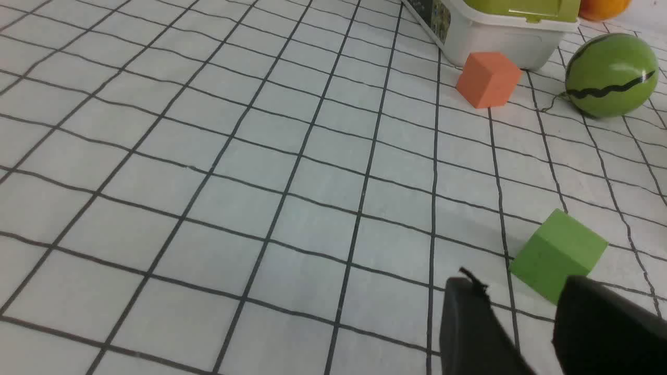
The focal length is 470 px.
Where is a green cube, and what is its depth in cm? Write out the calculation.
Position in the image: (557, 255)
Endpoints: (533, 289), (582, 224)
Size in the image = sqrt((582 - 533)^2 + (289 - 224)^2) = 81 px
True size ≈ 4.7 cm
Distance = focal length * true size / size in the image = 470 * 4.7 / 81 = 27.3 cm
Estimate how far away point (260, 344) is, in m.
0.217
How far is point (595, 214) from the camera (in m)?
0.347
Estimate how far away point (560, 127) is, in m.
0.432
